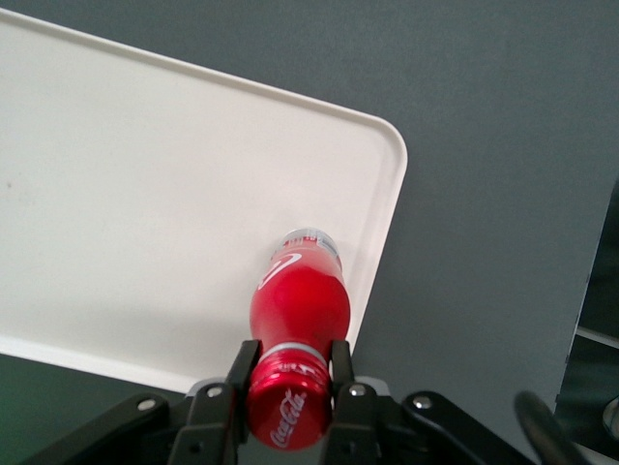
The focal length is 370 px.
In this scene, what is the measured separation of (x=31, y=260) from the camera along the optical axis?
29.4 cm

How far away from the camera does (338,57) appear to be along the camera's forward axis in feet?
0.974

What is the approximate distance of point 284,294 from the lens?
0.538 ft

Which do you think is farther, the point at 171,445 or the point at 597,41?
the point at 597,41

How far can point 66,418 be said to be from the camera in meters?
0.306

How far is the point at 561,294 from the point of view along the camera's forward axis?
337 millimetres

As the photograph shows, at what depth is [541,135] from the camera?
1.041 ft

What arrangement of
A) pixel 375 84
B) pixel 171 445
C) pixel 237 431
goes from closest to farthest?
1. pixel 171 445
2. pixel 237 431
3. pixel 375 84

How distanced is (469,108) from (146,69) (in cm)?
26.2

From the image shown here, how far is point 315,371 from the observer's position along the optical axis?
0.122 meters

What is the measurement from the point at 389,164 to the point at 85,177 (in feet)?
0.798

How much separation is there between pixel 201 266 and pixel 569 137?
33.3cm

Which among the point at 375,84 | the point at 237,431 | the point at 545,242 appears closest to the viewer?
the point at 237,431

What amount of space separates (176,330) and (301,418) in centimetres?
22.3

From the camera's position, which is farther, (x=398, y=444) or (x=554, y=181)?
(x=554, y=181)

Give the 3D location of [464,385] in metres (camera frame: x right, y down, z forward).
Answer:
(0.137, 0.138, 0.336)

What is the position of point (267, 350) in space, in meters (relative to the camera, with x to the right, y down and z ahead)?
(-0.018, 0.045, 0.144)

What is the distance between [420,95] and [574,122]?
13.9 cm

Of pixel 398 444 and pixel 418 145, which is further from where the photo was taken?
pixel 418 145

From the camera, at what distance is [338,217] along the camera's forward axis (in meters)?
0.308

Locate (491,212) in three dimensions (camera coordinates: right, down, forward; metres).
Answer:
(0.154, -0.018, 0.322)

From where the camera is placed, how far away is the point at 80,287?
30.0 centimetres

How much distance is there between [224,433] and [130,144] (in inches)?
10.39
